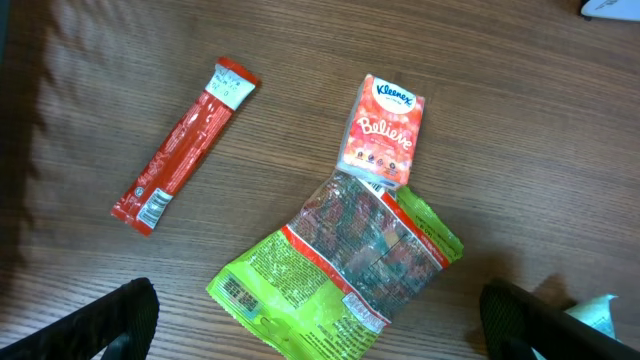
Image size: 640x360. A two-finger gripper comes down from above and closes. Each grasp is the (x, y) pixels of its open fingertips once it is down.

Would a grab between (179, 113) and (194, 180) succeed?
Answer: No

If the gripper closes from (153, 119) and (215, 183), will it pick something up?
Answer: Yes

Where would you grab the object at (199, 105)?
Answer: [[158, 127], [215, 167]]

